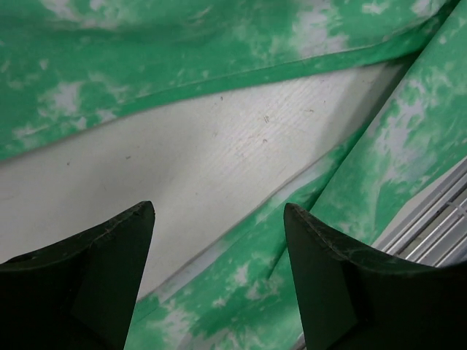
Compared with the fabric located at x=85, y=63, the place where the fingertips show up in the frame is lower.
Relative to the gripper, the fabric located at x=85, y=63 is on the left.
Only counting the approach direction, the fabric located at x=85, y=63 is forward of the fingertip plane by 9.4cm.
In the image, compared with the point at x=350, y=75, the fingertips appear lower.
